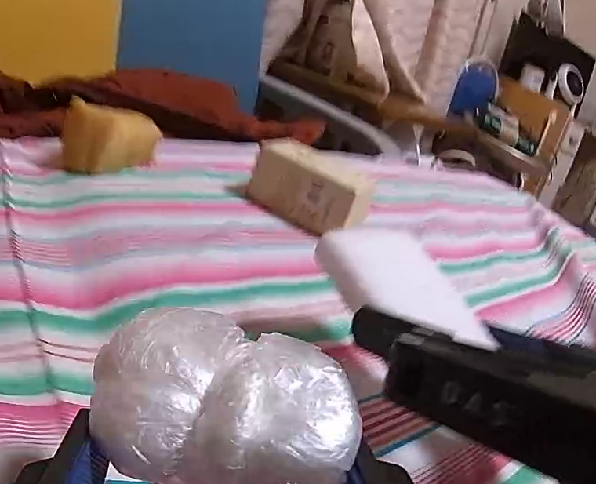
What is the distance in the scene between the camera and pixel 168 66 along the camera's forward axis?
0.989 m

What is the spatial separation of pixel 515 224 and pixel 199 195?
475mm

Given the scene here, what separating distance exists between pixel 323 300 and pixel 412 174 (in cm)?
42.6

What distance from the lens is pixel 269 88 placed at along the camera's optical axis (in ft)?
3.773

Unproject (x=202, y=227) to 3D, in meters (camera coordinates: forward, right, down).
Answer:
(0.341, -0.068, -0.010)

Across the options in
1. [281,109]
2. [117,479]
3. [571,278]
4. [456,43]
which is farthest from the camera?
[456,43]

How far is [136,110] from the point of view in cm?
58.6

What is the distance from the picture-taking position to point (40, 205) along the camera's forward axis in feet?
0.996

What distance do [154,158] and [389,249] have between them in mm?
275

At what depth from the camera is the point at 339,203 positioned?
38.4cm

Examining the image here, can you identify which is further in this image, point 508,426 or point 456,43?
point 456,43

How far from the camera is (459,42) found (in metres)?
1.763

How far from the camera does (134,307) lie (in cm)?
23.9

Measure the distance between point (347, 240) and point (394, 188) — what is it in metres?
0.368

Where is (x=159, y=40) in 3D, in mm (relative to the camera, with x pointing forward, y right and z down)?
(956, -283, -445)

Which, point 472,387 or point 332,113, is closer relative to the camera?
point 472,387

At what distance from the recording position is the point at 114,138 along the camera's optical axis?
361 mm

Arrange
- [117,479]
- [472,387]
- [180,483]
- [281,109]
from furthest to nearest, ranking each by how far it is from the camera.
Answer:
[281,109] → [117,479] → [472,387] → [180,483]

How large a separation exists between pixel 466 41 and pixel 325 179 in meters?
1.762

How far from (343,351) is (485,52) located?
2.304 m

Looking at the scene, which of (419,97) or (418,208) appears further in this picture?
(419,97)

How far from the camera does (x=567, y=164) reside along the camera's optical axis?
2283mm

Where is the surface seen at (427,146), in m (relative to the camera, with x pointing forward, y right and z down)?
(1.516, 0.425, -0.312)
